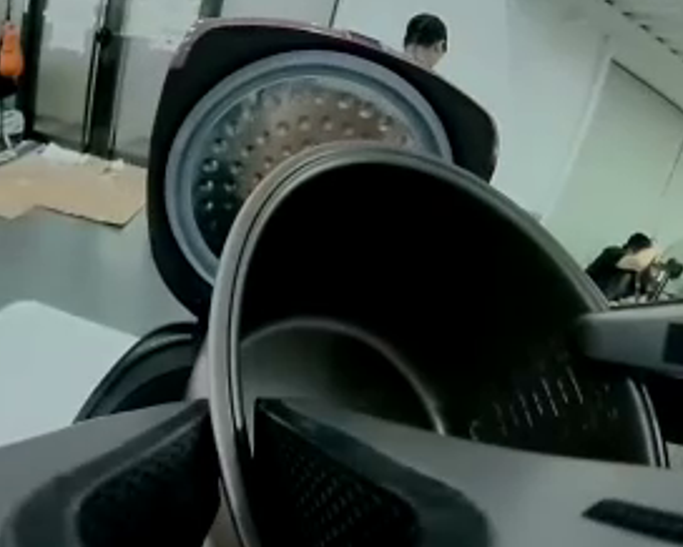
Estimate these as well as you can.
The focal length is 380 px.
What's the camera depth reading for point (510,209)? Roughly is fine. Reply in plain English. 18 cm from the camera.
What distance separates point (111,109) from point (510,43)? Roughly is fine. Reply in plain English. Best guess: 329 cm.
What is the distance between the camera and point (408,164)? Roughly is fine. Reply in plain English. Point (408,164) sits about 15 cm away.
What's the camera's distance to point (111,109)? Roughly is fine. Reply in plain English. 254 cm or so.
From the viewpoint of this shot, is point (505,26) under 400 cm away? Yes
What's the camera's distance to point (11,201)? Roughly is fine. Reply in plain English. The camera is 175 cm from point (11,201).
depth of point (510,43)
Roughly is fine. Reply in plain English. It's roughly 263 cm from the lens.
